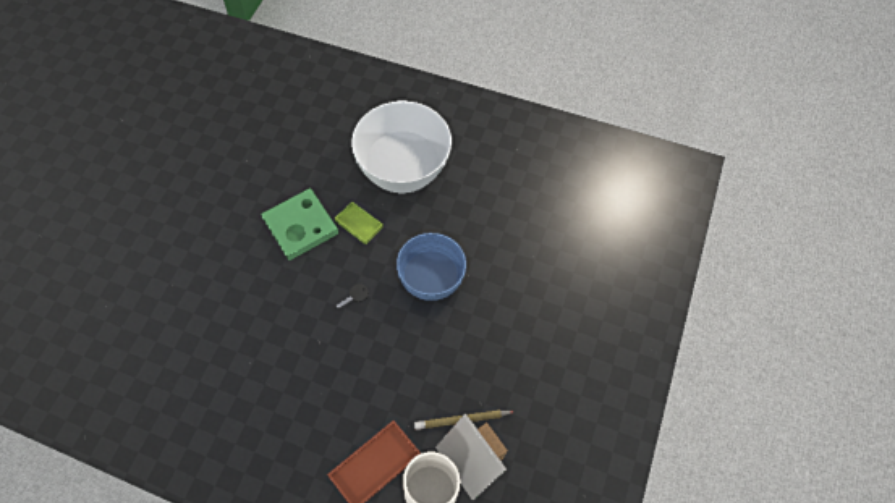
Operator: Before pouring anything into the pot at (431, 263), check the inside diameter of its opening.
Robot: 9.7 centimetres
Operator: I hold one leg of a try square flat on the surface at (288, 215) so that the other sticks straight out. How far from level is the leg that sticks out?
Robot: 89 degrees
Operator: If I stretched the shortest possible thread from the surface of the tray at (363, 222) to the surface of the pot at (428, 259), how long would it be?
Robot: 6.4 centimetres
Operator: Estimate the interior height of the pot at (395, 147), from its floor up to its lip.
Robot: 5.6 centimetres
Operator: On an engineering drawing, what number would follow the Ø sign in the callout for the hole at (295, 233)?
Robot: 3.2 centimetres
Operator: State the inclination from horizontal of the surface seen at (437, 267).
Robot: 0 degrees
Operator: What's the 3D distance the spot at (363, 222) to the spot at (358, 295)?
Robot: 12.7 centimetres
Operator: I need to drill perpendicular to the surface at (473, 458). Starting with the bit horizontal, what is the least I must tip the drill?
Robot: 27 degrees
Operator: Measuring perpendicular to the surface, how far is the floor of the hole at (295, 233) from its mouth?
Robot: 1.2 centimetres
